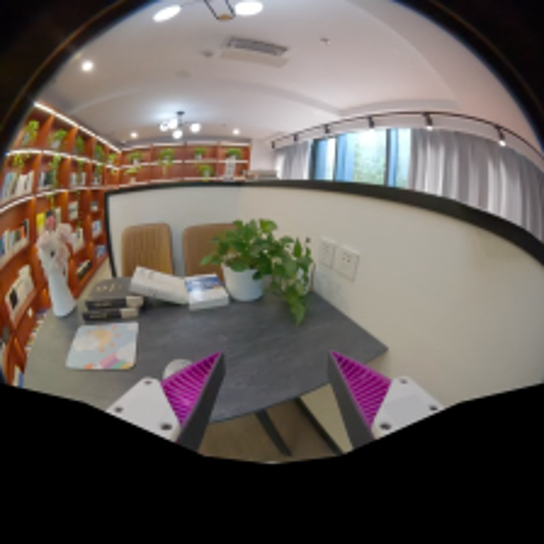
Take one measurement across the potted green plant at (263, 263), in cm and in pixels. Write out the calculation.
Physical span ~ 33.4 cm
Edge pixels: (215, 243), (309, 283)
Span in pixels = sqrt((309 - 215)**2 + (283 - 243)**2) = 102 px
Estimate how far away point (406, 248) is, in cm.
45.9
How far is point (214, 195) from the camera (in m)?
1.572
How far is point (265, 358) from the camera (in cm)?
49.9
